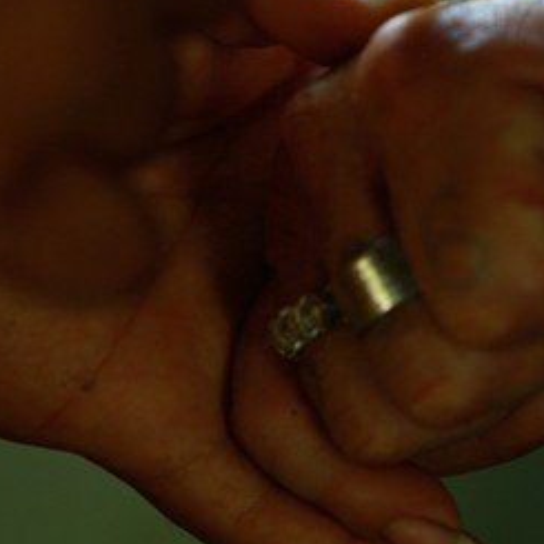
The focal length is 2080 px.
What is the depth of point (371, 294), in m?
0.402
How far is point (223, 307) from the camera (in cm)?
45.3
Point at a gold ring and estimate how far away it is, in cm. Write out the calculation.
Position in the image: (374, 283)
Endpoints: (345, 318), (400, 247)
Size in the image = sqrt((400 - 345)**2 + (318 - 247)**2) = 90 px
Actual size ~ 1.8 cm
Depth = focal length * actual size / size in the image = 2080 * 1.8 / 90 = 41.6 cm
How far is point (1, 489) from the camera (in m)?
0.631
